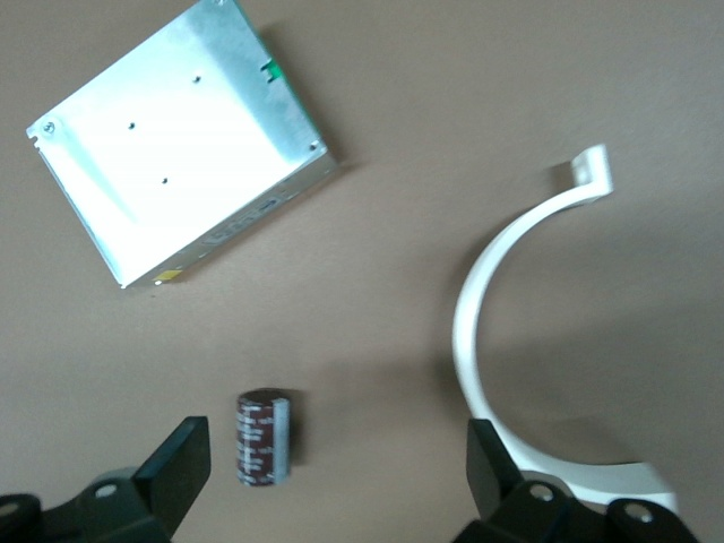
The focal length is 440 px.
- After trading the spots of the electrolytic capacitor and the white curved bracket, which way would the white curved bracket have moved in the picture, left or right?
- Left.
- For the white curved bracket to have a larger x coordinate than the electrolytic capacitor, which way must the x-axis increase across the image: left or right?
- Right.
